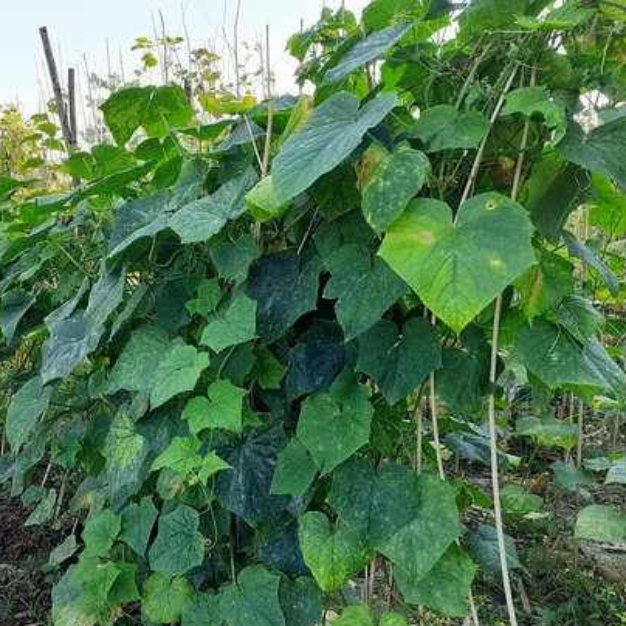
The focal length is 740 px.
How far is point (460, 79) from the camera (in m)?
0.906
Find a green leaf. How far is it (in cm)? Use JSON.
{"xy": [459, 253], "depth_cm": 79.1}
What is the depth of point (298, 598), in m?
1.074
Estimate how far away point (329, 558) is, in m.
0.978
